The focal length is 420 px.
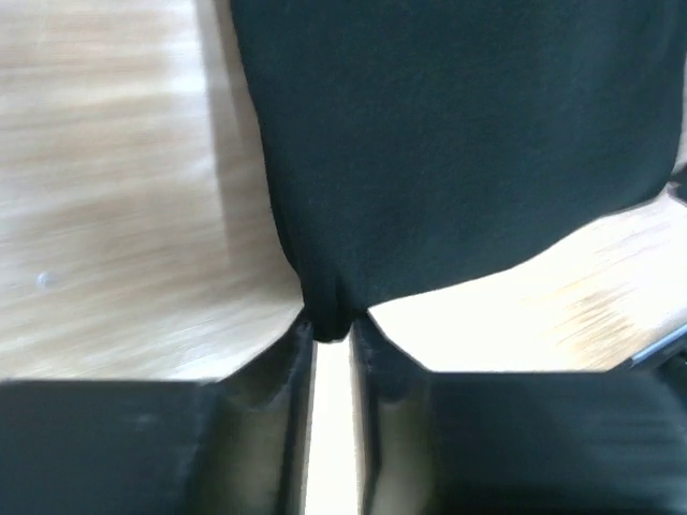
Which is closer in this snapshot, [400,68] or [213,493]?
[213,493]

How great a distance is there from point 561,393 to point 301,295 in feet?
0.402

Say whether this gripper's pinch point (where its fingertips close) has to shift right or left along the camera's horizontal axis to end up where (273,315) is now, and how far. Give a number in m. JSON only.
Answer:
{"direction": "left", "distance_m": 0.022}

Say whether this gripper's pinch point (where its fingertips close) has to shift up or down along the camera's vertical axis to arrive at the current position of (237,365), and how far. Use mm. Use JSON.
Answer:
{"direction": "down", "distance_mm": 19}

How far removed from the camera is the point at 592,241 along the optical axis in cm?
23.9

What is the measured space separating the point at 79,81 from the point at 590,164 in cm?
19.5

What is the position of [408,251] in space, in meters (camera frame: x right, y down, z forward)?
(0.024, -0.003, 0.160)

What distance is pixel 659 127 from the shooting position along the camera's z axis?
7.95 inches

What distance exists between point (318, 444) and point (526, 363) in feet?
0.469

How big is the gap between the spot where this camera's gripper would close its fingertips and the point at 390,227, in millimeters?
36

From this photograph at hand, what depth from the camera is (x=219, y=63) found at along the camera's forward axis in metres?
0.109

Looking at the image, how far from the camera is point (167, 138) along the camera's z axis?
0.361 ft

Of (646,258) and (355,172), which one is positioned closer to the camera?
(355,172)

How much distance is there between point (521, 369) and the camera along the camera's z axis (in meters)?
0.258

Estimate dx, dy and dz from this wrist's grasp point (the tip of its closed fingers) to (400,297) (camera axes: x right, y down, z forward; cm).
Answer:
(2.7, -0.3, 2.6)

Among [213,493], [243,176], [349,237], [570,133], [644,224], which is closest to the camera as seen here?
[213,493]

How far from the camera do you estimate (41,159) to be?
0.098m

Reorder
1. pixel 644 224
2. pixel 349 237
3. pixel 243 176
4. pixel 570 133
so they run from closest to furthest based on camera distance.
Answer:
pixel 243 176 → pixel 349 237 → pixel 570 133 → pixel 644 224

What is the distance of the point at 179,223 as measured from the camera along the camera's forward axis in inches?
4.73

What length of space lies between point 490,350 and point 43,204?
21.1 cm

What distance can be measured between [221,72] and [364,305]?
3.64 inches

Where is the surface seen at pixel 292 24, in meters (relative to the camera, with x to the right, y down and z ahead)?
(-0.014, -0.062, 0.110)

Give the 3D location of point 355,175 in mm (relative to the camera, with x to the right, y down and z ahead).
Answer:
(4, -28, 140)

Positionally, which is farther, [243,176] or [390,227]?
[390,227]

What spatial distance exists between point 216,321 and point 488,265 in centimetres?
11.7

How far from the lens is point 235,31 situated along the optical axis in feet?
0.351

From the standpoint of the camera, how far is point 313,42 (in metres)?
0.115
